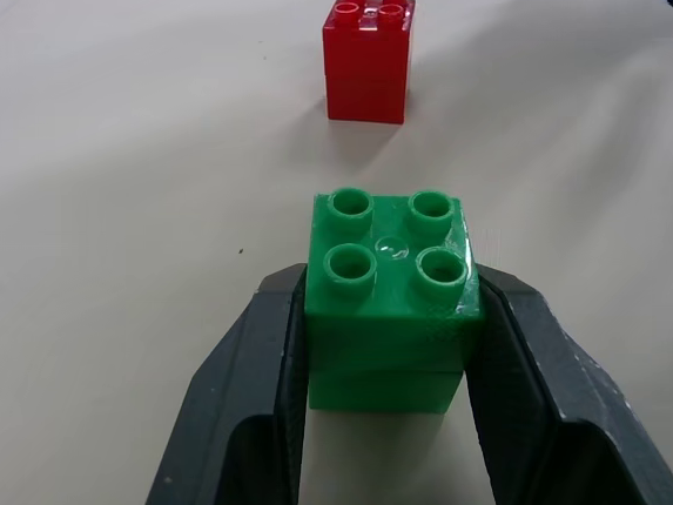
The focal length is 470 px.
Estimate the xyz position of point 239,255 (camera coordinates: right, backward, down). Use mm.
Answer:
(-29, -139, 1)

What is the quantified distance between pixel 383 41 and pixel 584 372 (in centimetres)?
14.0

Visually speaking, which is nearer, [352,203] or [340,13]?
[352,203]

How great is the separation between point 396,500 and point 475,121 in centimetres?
14.6

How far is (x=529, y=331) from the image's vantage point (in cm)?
6.8

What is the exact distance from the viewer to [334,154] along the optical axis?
17.7cm

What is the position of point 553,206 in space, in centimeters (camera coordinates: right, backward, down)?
(7.0, -14.6, -1.5)

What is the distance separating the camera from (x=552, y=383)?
2.39 inches

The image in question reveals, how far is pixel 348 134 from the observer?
0.185 m

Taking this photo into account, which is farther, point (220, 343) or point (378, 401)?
point (378, 401)

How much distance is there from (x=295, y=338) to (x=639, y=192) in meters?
0.135

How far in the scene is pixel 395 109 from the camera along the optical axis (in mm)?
183

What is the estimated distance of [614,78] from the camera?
20.2 centimetres

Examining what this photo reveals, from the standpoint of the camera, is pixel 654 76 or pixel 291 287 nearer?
pixel 291 287

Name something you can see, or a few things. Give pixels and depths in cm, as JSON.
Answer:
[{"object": "green cube", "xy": [389, 308], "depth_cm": 7.8}, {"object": "red cube", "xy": [370, 56], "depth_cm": 17.1}]

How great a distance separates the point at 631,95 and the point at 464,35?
3.42 inches

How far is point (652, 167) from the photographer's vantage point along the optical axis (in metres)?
0.157

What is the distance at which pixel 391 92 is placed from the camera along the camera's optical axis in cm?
17.8
